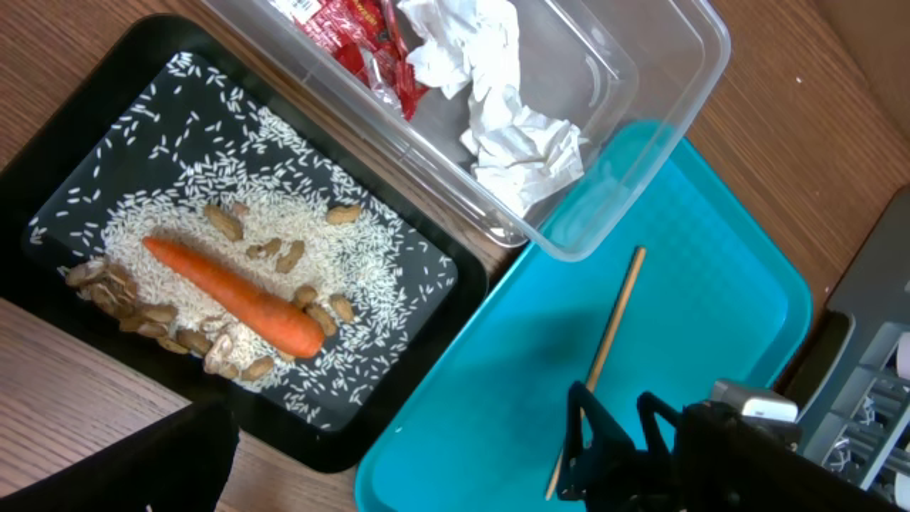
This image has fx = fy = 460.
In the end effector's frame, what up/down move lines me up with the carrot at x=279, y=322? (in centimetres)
10.2 cm down
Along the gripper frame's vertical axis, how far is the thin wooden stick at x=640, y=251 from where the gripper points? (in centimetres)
10.3 cm down
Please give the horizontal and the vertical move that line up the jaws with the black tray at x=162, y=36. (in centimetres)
18.1 cm left, then 7.1 cm up
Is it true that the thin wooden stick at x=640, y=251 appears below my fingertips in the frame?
No
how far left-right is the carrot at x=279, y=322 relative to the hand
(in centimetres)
11.8 cm left
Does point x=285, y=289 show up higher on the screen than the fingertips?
Yes
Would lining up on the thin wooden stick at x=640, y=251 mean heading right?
Yes
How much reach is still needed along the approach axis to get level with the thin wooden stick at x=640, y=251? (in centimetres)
30.1 cm
